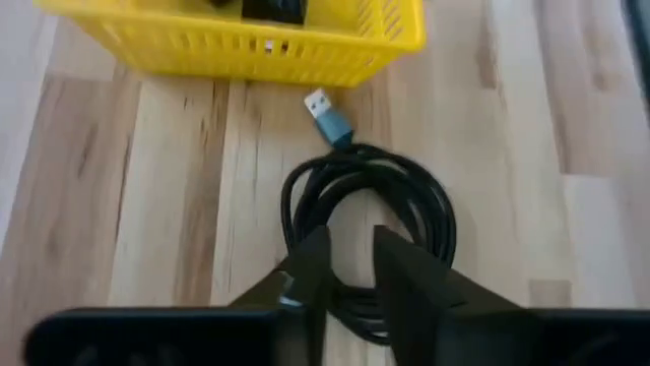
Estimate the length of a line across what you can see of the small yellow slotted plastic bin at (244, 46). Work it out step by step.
Physical size ≈ 14.3 cm
Edges: (102, 44), (424, 44)
Apparent size = 424 − 102 = 322 px
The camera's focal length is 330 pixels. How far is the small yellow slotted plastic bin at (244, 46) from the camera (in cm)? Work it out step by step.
Depth = focal length × physical size / apparent size = 330 × 14.3 / 322 = 14.7 cm
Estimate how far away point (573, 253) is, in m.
0.219
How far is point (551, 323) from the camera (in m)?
0.035
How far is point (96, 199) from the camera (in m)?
0.157
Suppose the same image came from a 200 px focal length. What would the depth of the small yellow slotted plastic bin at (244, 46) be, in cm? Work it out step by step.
Depth = focal length × physical size / apparent size = 200 × 14.3 / 322 = 8.9 cm
